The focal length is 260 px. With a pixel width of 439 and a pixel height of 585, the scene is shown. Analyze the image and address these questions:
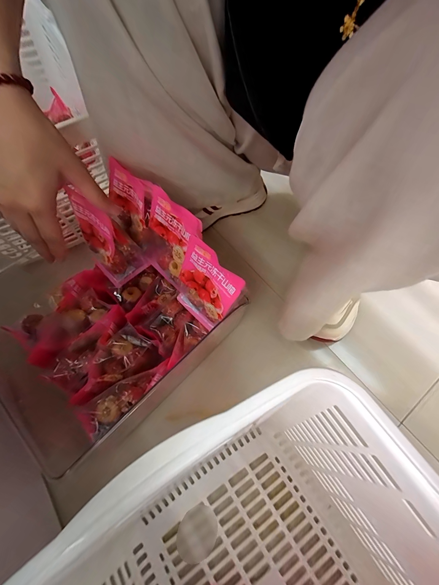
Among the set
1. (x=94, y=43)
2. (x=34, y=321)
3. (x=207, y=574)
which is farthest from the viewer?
(x=34, y=321)

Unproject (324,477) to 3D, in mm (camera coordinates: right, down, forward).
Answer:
(128, 224, 314)

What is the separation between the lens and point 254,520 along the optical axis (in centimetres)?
33.5

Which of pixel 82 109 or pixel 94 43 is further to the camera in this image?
pixel 82 109

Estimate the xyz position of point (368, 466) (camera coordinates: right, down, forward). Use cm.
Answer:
(12.6, 14.6, 21.8)

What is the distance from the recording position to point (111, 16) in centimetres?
18.7

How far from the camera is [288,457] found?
366mm

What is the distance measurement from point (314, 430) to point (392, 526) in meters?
0.094

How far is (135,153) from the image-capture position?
12.56 inches

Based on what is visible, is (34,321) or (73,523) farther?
(34,321)

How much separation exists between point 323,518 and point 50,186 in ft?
1.621

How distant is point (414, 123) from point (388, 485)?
25.0cm

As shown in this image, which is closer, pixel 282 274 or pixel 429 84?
pixel 429 84

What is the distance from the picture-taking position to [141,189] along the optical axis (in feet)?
1.048

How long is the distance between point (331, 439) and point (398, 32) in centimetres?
29.0

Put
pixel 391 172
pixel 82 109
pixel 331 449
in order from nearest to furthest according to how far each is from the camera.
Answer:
1. pixel 391 172
2. pixel 331 449
3. pixel 82 109

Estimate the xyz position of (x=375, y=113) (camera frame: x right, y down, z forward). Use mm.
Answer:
(66, -76, 110)

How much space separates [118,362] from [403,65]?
1.296 ft

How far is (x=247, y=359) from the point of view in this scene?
1.511 feet

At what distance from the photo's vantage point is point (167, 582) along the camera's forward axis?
0.311 metres

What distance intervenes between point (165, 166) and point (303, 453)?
418 millimetres

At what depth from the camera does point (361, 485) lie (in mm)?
246

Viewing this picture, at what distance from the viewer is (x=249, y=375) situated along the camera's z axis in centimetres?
44.9
